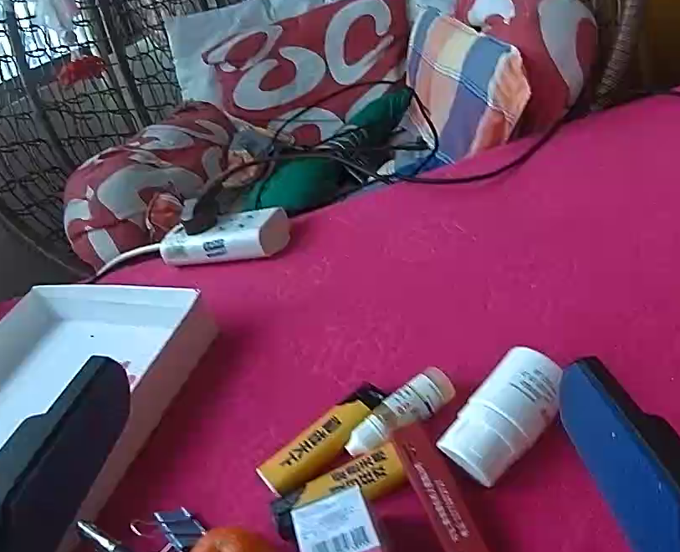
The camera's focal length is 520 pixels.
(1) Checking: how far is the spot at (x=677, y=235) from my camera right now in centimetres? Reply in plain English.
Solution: Its depth is about 28.4 centimetres.
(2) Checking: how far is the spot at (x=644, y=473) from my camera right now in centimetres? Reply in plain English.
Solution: Its depth is about 7.4 centimetres.
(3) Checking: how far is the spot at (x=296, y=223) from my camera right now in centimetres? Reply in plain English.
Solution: Its depth is about 50.2 centimetres.
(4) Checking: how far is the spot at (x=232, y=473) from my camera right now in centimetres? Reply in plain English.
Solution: Its depth is about 27.9 centimetres.
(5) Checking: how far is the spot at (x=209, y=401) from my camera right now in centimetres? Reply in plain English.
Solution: Its depth is about 33.6 centimetres.
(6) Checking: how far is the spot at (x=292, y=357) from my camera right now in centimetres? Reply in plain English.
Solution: Its depth is about 34.6 centimetres.
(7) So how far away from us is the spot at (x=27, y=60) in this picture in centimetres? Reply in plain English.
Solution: Depth: 69.6 centimetres.
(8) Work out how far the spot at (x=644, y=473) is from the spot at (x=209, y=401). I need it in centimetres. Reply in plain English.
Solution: Roughly 30.1 centimetres.
